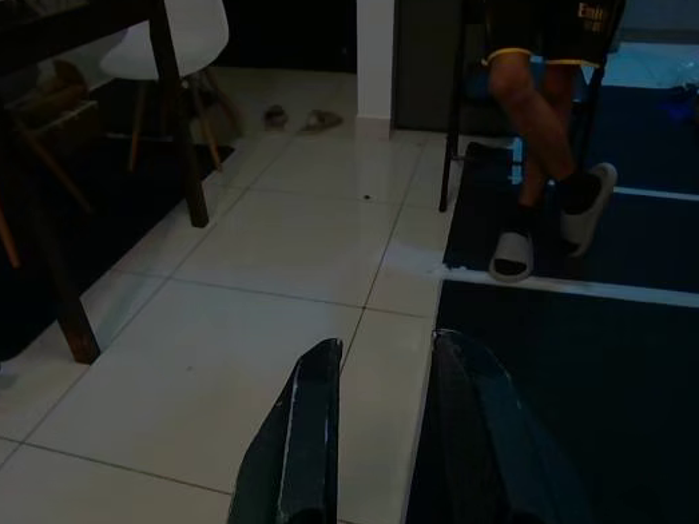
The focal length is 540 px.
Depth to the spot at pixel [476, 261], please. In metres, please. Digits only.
1.476
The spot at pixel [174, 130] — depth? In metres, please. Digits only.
1.472
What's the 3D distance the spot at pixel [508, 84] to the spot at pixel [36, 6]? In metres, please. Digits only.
0.971
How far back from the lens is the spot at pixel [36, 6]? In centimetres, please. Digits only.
107.8
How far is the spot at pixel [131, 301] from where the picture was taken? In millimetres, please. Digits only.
1365
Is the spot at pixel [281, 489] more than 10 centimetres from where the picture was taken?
No
